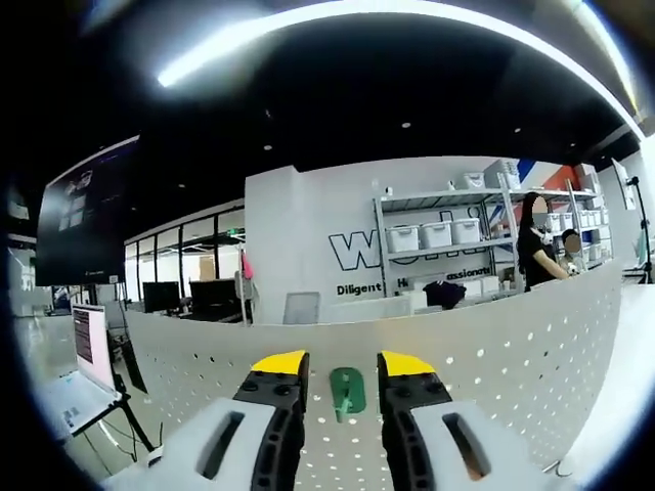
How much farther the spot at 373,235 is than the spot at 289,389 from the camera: 2.6m.
